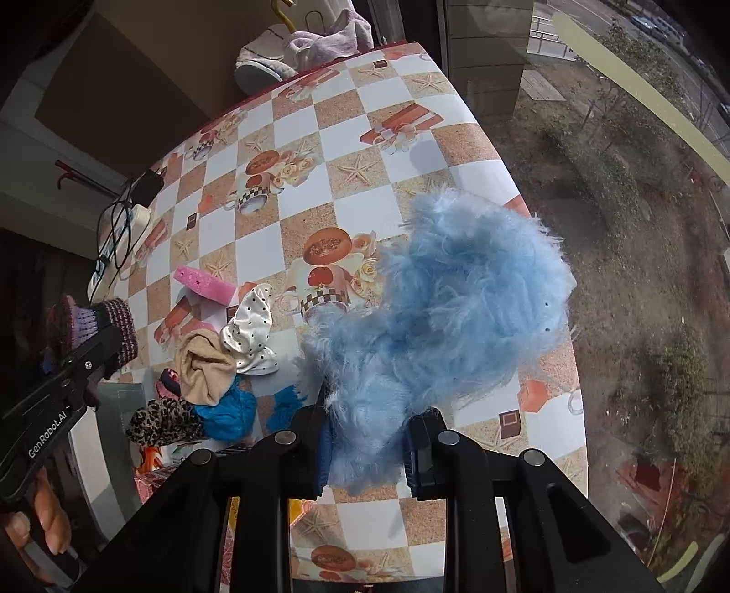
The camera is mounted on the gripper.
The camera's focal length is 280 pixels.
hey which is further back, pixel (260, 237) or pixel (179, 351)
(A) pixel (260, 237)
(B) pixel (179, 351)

(A)

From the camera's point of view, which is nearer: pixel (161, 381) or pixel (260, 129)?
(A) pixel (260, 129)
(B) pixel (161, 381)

(B)

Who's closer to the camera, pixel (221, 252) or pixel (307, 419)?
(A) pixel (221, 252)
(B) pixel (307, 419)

(B)

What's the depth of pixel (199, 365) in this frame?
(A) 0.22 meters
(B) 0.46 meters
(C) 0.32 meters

(A)

